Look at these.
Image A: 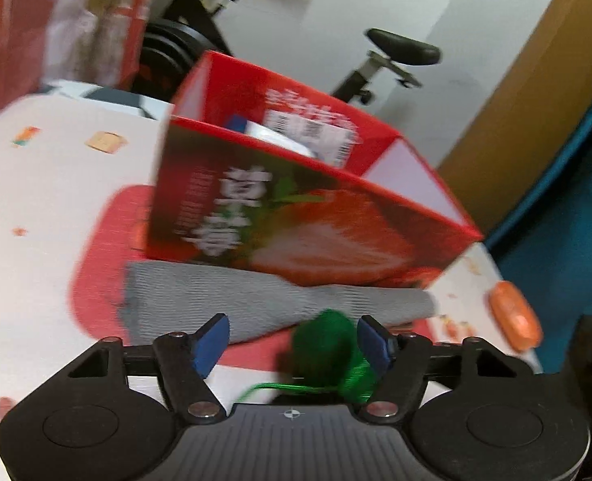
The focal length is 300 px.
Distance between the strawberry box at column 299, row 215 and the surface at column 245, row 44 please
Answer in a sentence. The distance is about 1.032 m.
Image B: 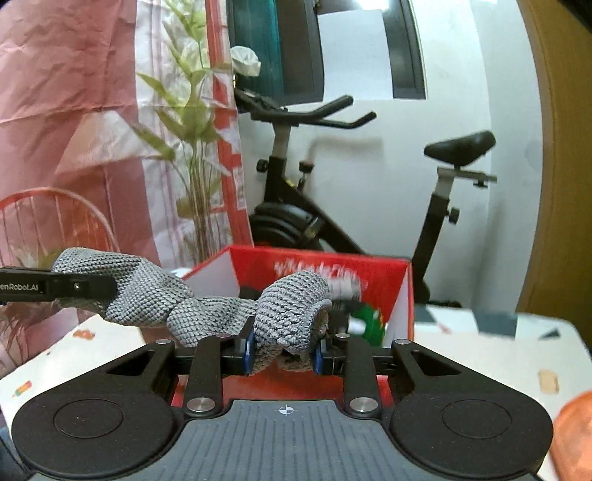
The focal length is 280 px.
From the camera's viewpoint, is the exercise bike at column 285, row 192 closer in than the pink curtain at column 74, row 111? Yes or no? No.
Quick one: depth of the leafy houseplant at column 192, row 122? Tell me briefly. Approximately 0.677 m.
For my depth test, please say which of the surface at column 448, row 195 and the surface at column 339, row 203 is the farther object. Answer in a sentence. The surface at column 339, row 203 is farther.
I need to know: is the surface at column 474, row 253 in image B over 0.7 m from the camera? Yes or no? Yes.
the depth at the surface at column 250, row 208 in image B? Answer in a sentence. The depth is 1.114 m.
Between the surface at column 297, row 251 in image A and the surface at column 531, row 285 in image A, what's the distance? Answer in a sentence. My estimate is 0.597 m.
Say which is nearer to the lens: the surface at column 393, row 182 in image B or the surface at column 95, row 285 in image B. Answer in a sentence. The surface at column 95, row 285 in image B sits closer.
